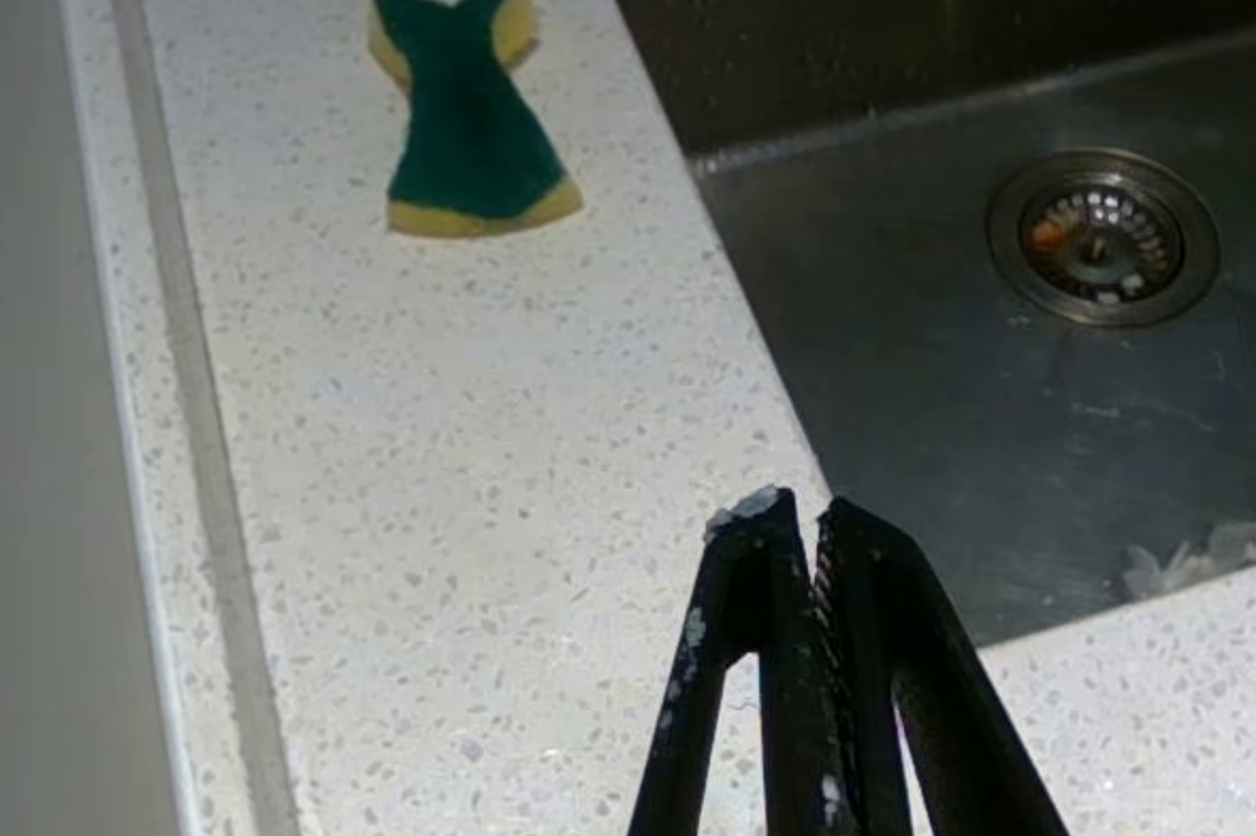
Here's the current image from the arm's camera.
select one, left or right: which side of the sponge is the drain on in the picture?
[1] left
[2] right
2
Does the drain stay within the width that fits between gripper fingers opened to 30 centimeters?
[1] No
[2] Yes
2
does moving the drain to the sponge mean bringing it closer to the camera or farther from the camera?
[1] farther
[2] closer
2
